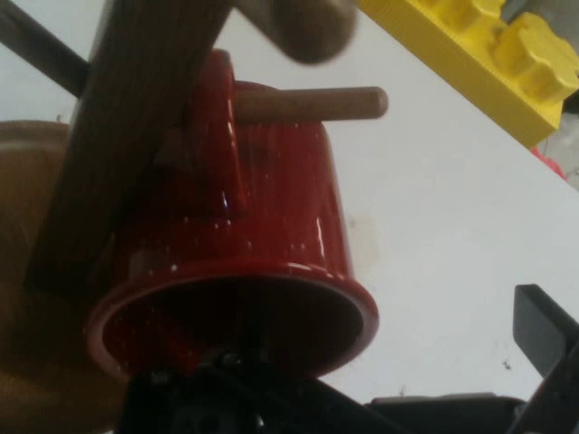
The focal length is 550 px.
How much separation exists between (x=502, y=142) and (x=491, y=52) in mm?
333

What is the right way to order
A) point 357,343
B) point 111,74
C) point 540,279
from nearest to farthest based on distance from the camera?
point 111,74 < point 357,343 < point 540,279

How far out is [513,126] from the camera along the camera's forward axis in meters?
0.789

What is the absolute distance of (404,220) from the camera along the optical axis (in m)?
0.391

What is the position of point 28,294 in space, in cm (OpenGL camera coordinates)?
(-11.1, -3.3, -23.7)

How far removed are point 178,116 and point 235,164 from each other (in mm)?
20

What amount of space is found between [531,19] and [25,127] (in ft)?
2.433

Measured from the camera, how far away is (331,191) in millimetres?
204

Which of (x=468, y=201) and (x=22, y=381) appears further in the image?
(x=468, y=201)

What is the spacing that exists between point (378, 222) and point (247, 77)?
136 mm

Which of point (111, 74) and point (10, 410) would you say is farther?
point (10, 410)

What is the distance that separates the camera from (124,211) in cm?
18.7

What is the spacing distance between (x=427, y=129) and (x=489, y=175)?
2.64 inches

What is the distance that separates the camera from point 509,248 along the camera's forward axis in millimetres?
432

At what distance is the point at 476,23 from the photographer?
0.747 metres

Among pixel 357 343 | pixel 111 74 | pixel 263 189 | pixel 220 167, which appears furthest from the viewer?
pixel 357 343

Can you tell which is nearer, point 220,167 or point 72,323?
point 220,167

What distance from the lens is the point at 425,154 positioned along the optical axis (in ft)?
1.437

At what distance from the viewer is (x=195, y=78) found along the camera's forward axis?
0.440ft

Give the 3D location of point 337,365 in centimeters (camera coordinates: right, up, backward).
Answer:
(1.9, -5.7, -21.5)

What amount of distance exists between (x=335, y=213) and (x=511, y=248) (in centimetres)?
28.3

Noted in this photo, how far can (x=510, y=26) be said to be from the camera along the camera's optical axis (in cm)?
79.0

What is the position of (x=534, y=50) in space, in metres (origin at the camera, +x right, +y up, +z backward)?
(0.327, 0.222, -0.743)
